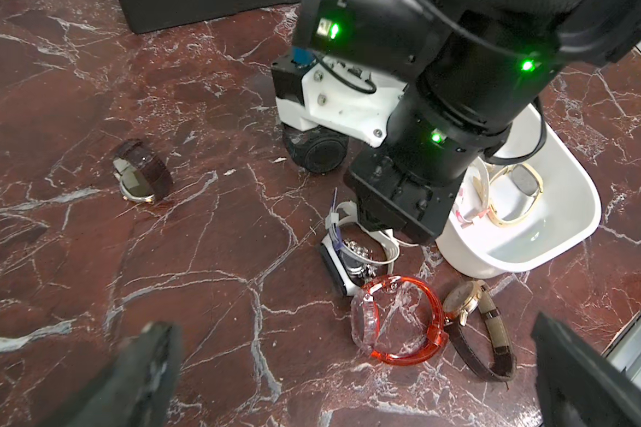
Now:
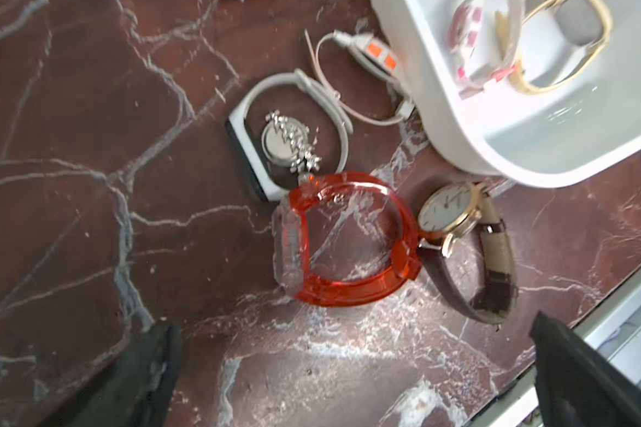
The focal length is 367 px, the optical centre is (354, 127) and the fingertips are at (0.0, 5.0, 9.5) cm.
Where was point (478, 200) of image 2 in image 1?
[478, 290]
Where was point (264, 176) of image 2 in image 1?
[345, 277]
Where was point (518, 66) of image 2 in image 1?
[491, 208]
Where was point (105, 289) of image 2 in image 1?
[245, 356]
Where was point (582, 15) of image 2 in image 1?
[525, 177]
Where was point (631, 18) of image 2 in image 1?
[554, 177]
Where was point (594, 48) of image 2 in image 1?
[537, 195]
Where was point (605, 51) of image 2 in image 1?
[544, 197]
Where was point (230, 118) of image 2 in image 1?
[322, 242]
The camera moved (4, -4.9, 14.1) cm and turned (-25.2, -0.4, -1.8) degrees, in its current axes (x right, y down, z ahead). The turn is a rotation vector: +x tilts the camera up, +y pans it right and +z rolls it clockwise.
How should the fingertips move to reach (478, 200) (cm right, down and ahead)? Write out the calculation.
Same point in image 1: (478, 290)
Lens distortion: small, but non-square pixels can throw off triangulation
Estimated depth ≈ 19.2 cm
Right of the camera ≈ 6.5 cm
Down from the camera ≈ 3.6 cm
Offset = (right, down, depth) - fingertips = (6.5, 3.6, 19.2) - (0.0, 5.0, 9.5) = (6.5, -1.4, 9.7) cm
Would closing now pinch that exact spot? no
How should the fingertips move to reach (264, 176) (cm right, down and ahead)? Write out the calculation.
Same point in image 1: (345, 277)
Lens distortion: small
With the camera's turn undone = (345, 277) rotated by (25.2, 0.4, 1.8) degrees = (346, 108)
Disparity in x = 346 - 264 = 82 px
Pixels from centre = 346 - 354 = -8 px
Depth = (focal length * move right - pixels from centre * move ahead) / disparity = (367 * 4 - (-8) * 14.1) / 82 = (1468 - (-112.8)) / 82 = 1580.8 / 82 = 19.3 cm
Right of the camera ≈ -4.7 cm
Down from the camera ≈ 2.4 cm
Offset = (right, down, depth) - fingertips = (-4.7, 2.4, 19.3) - (0.0, 5.0, 9.5) = (-4.7, -2.6, 9.8) cm
Would closing now pinch that exact spot? no
